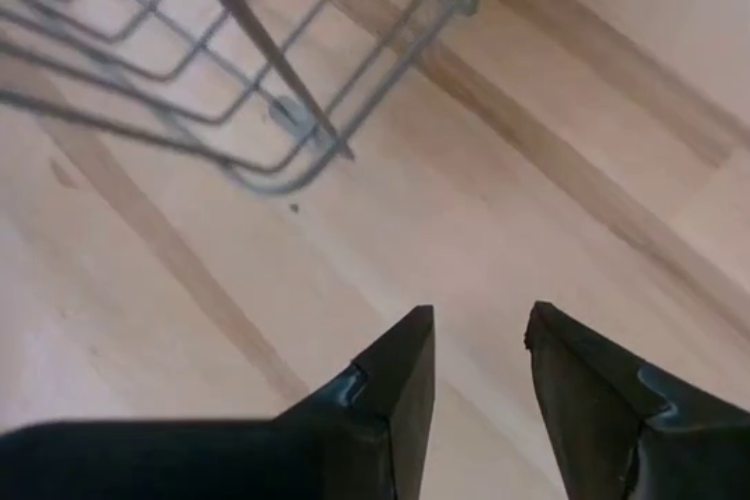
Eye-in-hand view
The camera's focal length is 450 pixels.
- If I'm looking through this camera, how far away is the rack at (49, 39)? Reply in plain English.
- Close to 185 mm.
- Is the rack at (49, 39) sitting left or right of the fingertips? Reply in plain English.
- Left, I think.
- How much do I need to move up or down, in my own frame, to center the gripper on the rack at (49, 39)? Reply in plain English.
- Go 74 mm up.
